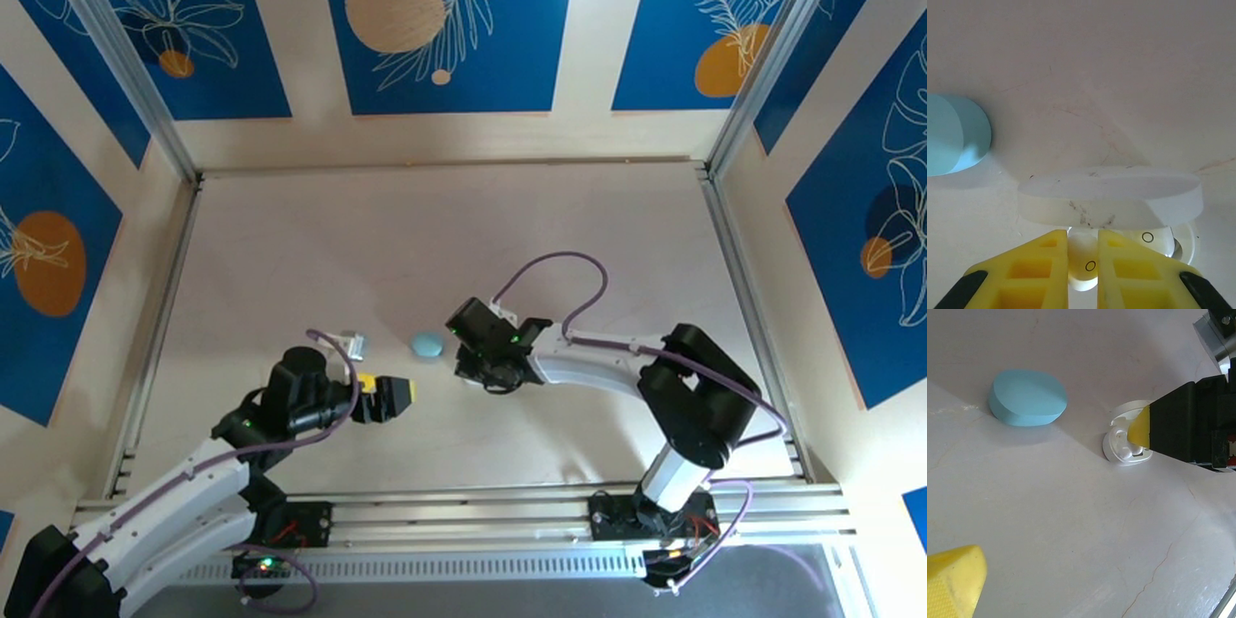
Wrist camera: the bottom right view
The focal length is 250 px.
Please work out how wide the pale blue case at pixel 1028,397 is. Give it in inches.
Approximately 2.4 inches.
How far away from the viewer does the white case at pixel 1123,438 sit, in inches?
I'd say 9.6 inches.
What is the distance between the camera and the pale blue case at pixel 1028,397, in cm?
About 18.8 centimeters.
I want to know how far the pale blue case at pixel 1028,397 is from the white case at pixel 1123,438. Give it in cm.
Close to 9.7 centimeters.
